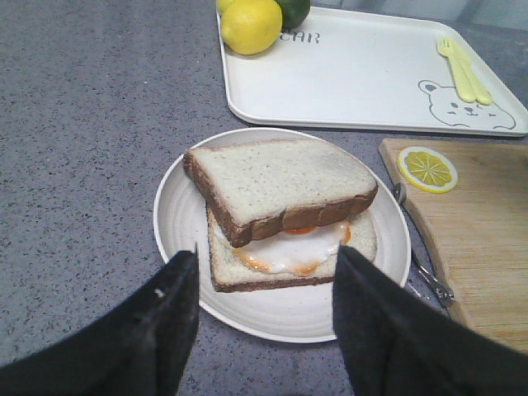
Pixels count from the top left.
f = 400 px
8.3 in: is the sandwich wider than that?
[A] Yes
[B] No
B

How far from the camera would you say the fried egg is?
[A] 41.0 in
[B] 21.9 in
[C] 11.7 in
C

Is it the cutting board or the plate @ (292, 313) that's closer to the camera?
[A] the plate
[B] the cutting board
A

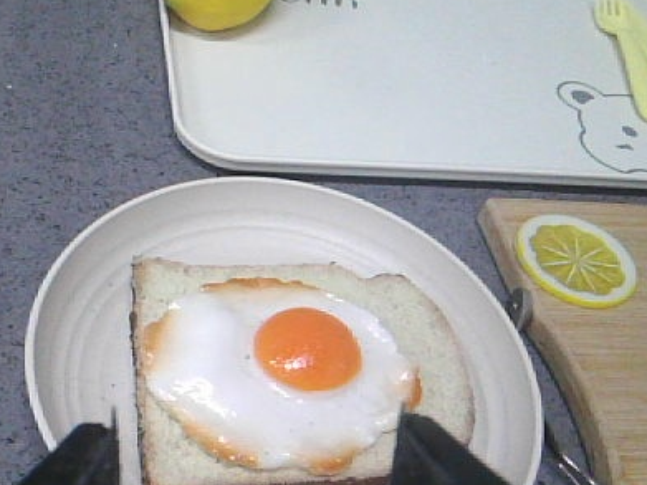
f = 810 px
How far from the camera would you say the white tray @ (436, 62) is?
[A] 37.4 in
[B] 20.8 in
B

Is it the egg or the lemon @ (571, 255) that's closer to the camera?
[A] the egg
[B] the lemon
A

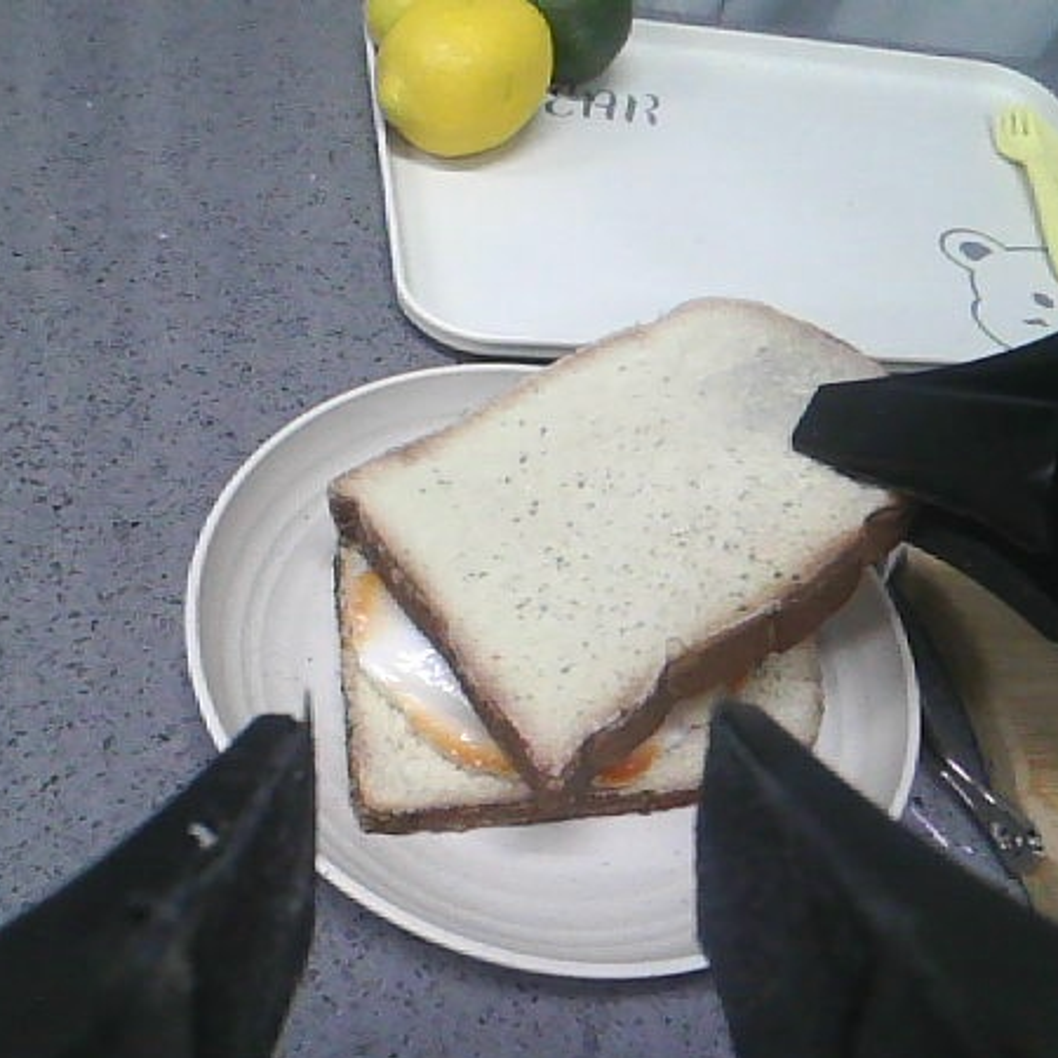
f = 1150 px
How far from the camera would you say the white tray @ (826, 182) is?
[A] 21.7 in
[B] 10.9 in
A

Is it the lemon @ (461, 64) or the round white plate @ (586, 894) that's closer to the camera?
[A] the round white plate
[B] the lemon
A

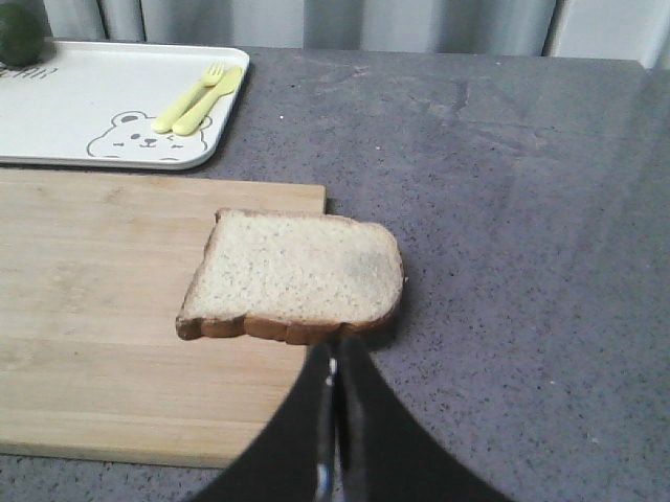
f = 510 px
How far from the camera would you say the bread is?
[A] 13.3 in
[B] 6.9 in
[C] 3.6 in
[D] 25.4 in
A

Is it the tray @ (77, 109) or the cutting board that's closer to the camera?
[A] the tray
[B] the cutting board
B

